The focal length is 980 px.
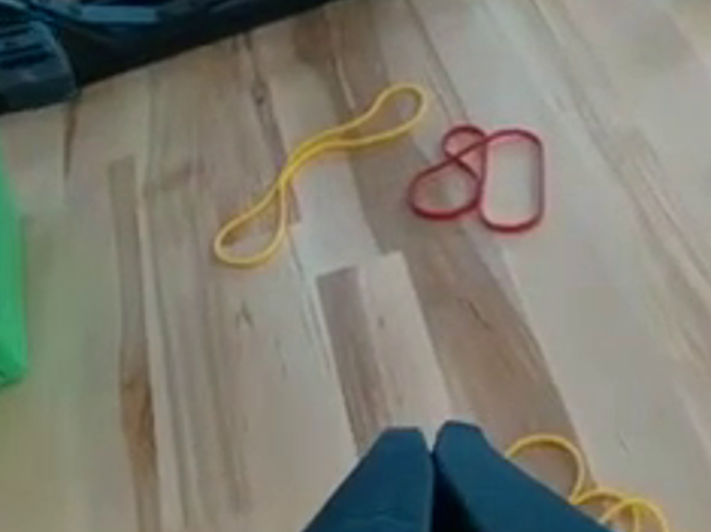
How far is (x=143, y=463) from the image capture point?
0.433 m

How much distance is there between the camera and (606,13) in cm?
55.6

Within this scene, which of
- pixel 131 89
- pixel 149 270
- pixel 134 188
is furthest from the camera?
pixel 131 89

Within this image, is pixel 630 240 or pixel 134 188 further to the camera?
pixel 134 188

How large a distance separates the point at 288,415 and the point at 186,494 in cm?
5.6

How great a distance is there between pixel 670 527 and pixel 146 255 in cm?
29.6

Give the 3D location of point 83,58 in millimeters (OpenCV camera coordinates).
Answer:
(-173, -132, 626)

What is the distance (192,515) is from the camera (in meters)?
0.410

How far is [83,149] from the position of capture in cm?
59.4

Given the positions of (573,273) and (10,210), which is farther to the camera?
(10,210)

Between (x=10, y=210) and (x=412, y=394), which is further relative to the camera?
(x=10, y=210)

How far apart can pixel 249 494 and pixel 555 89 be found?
269 millimetres

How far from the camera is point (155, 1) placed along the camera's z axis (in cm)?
66.8

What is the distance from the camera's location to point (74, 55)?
0.623m

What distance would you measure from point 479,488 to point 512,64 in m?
0.488

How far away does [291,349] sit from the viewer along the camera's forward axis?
17.95 inches

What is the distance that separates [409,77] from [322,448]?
240 millimetres

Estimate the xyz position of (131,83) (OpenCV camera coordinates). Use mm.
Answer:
(-143, -116, 626)

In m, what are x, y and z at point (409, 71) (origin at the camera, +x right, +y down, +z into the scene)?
(0.031, -0.111, 0.567)

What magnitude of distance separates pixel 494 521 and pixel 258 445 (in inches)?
13.98

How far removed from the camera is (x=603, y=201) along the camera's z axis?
0.470 m

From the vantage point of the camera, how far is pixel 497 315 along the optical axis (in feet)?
1.446

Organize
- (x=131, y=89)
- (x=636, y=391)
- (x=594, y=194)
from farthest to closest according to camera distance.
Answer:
1. (x=131, y=89)
2. (x=594, y=194)
3. (x=636, y=391)
